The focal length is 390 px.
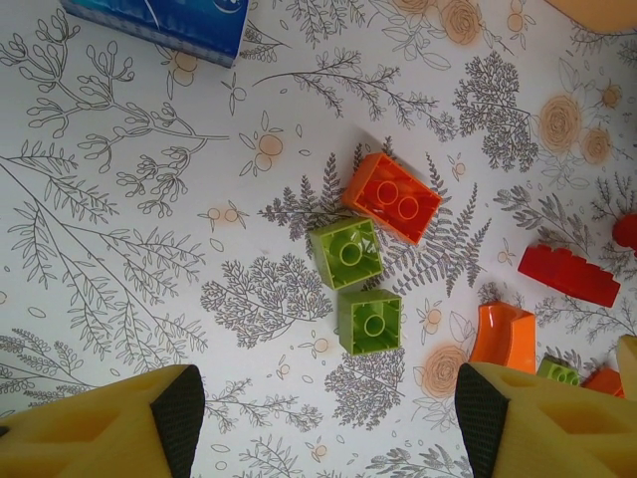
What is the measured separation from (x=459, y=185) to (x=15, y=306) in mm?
255

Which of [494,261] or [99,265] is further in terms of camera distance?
[494,261]

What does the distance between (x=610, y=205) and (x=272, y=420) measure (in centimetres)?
30.2

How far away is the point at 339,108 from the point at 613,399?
0.188 metres

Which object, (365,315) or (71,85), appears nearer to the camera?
(71,85)

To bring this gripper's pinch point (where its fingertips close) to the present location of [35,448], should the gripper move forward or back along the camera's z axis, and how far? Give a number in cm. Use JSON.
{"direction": "back", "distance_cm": 3.6}

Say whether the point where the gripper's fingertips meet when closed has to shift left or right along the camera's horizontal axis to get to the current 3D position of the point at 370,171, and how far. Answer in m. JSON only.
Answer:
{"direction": "right", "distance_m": 0.024}

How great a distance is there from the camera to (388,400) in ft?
0.852

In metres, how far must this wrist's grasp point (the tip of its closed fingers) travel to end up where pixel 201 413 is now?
0.032

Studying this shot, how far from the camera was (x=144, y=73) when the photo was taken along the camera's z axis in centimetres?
18.5

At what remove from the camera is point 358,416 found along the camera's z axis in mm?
253

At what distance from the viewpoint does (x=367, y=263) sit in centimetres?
21.7

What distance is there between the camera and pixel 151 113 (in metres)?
0.189

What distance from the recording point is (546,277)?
260mm

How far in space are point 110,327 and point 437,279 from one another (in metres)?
0.196

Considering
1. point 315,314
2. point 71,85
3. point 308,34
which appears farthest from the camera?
point 315,314

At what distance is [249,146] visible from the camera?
0.206 metres

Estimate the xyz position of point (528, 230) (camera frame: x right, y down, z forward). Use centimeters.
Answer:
(14.9, -0.7, 27.9)

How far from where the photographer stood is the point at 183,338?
0.209 meters

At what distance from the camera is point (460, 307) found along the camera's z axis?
0.881 ft

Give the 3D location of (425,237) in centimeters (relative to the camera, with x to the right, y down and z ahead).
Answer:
(6.7, -0.1, 25.1)

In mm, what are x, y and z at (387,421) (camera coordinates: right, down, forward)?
(45, 123, 262)

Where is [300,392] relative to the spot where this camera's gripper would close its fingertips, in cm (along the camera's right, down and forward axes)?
(-1.5, 5.9, 14.3)

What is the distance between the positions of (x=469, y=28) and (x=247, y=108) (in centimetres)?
15.1

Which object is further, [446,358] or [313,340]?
[446,358]

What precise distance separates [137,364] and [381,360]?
0.146 meters

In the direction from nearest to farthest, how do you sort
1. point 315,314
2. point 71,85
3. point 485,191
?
1. point 71,85
2. point 315,314
3. point 485,191
